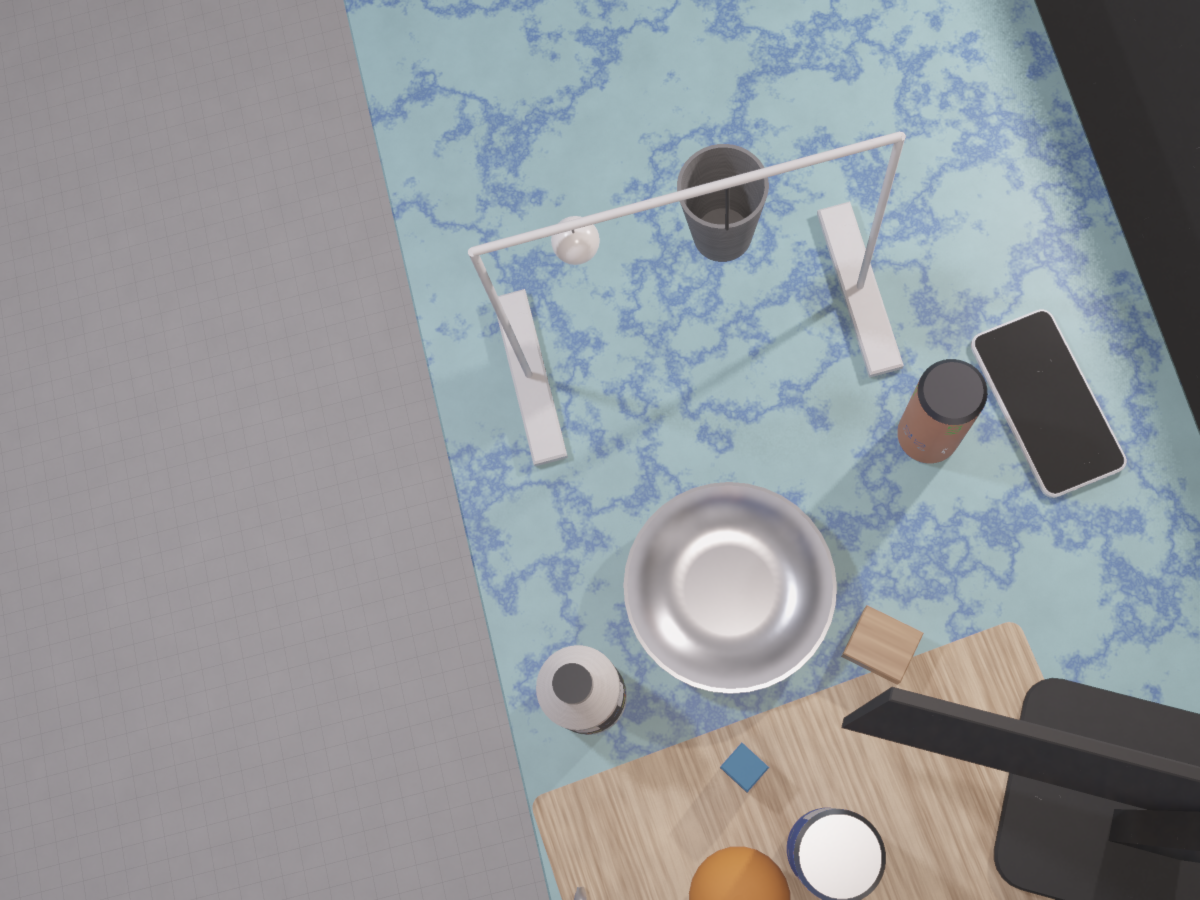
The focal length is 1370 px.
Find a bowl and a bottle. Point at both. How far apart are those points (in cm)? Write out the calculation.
Bowl: at (730, 587), depth ≈ 115.9 cm
Bottle: at (581, 690), depth ≈ 102.1 cm
Difference in the image plane ≈ 13.9 cm
Depth difference = 115.9 - 102.1 = 13.8 cm
Distance = √(difference in the image plane² + depth difference²) = √(13.9² + 13.8²) = 19.6 cm
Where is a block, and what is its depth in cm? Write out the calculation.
Location: (882, 644)
Edge pixels: (853, 630), (911, 659)
Size in pixels = √((911 - 853)² + (659 - 630)²) = 65 px
Physical size ≈ 5.1 cm
Depth = focal length · physical size / size in pixels = 1370 · 5.1 / 65 = 107.5 cm
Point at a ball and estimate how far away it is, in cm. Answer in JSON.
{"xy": [576, 244], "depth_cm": 94.9}
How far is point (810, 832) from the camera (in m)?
0.99
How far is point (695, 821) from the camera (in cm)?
111.8
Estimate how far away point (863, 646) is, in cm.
111.6
